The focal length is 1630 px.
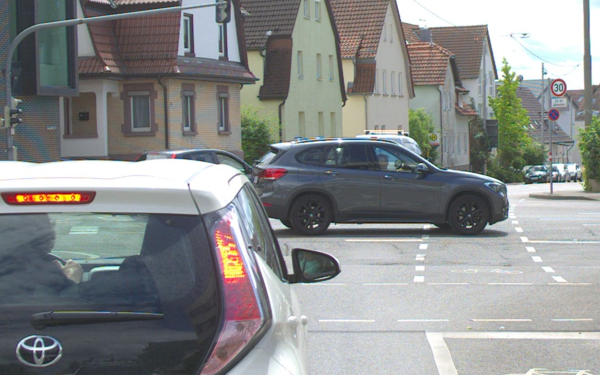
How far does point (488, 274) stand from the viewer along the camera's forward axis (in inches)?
782

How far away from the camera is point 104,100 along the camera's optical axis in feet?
207

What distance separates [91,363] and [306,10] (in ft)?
237

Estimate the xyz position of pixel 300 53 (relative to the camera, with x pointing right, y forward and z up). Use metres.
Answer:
(0.01, 75.37, 6.16)

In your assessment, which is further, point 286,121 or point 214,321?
point 286,121

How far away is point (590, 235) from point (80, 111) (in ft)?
121

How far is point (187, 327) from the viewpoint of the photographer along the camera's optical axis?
4.84 m

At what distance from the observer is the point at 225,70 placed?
64790 mm

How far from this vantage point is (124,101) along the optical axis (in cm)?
6292

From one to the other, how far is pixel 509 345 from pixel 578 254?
1124 cm

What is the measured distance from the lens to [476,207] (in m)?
27.2

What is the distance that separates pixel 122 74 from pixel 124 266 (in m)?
56.2

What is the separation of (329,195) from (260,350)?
21.8 metres

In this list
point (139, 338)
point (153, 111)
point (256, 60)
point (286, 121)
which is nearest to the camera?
point (139, 338)

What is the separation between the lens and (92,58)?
5467 centimetres

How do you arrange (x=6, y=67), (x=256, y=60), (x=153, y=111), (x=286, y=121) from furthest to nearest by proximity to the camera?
(x=286, y=121) → (x=256, y=60) → (x=153, y=111) → (x=6, y=67)

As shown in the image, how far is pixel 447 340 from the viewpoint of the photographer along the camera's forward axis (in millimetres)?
13022

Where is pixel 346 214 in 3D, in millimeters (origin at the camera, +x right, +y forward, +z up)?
(762, 26822, -435)

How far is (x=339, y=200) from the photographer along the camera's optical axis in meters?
26.8

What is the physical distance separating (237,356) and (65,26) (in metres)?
43.4

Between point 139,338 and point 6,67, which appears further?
point 6,67

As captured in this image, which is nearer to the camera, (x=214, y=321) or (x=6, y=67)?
(x=214, y=321)

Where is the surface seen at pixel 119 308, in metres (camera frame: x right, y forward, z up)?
(-0.55, 4.96, -0.37)
